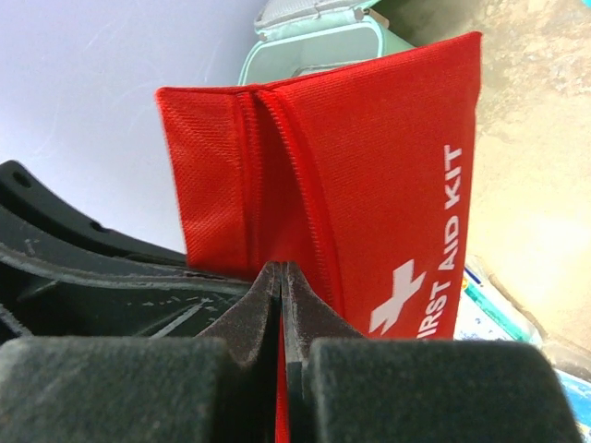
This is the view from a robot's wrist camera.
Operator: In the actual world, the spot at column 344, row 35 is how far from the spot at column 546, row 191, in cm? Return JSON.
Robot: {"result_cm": 23.4}
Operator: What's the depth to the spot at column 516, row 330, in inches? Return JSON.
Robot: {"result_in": 11.4}
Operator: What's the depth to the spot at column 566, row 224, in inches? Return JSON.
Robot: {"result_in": 11.2}
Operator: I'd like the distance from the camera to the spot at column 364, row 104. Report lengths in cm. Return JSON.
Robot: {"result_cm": 13.7}
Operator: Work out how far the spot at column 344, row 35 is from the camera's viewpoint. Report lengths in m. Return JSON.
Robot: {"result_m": 0.398}
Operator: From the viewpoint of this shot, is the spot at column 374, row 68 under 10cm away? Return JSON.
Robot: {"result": false}
